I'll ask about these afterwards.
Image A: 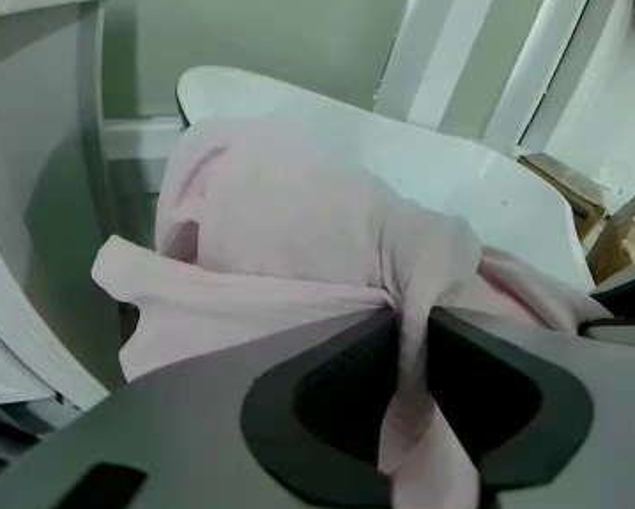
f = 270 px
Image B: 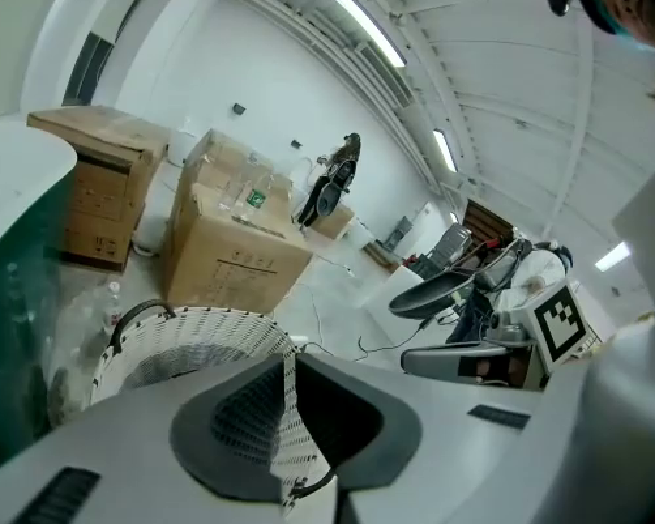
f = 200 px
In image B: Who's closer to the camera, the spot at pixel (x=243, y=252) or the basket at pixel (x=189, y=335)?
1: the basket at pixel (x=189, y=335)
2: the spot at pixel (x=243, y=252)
1: the basket at pixel (x=189, y=335)
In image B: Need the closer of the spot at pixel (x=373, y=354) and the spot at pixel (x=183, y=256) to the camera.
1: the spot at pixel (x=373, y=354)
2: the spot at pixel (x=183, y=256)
2: the spot at pixel (x=183, y=256)
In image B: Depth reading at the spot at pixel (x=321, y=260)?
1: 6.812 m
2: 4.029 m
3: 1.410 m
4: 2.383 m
4: 2.383 m
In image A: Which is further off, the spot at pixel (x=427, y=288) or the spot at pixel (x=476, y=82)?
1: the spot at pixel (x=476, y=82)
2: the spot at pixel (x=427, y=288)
1: the spot at pixel (x=476, y=82)
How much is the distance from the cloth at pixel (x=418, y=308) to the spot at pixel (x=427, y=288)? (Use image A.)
0.008 m.
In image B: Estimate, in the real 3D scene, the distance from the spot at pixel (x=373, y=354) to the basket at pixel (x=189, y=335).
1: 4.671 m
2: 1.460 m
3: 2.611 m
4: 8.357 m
2: 1.460 m
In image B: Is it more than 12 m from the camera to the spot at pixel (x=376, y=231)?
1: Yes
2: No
2: No
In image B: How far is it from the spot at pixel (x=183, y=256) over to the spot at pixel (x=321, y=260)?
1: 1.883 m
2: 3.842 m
1: 1.883 m
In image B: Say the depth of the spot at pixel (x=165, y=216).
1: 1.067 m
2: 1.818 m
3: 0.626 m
1: 1.067 m
